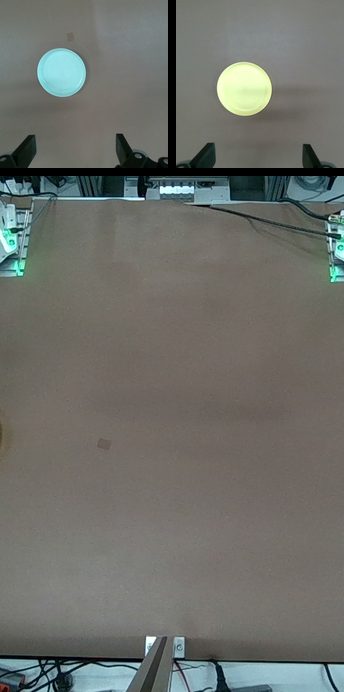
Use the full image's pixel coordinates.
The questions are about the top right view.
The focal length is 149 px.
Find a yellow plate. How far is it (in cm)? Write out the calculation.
Position in the image: (244, 88)
Edges: (216, 89), (271, 89)
Span in the image = 271 - 216 = 55 px
Physical span ≈ 18.9 cm
Distance = focal length · physical span / span in the image = 149 · 18.9 / 55 = 51.2 cm
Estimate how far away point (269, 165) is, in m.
0.578
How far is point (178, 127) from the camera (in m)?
0.543
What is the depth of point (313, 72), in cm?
51.7
